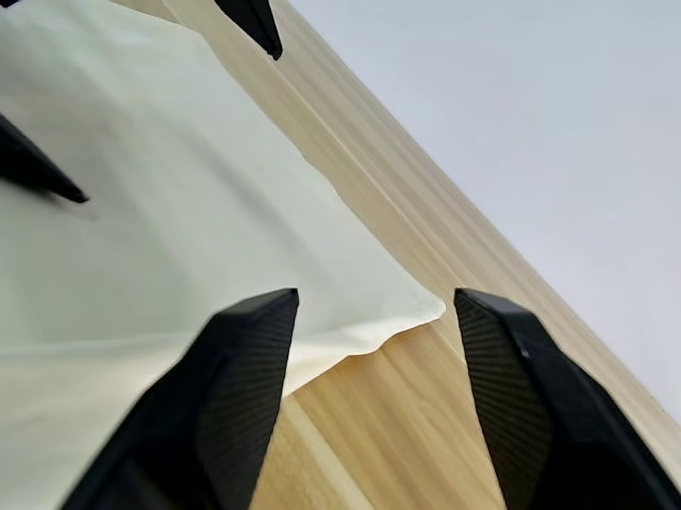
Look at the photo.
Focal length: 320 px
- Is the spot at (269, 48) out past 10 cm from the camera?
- Yep
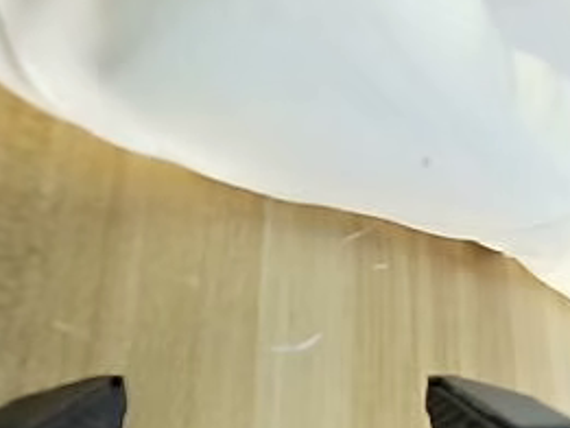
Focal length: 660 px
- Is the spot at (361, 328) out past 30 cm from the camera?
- Nope
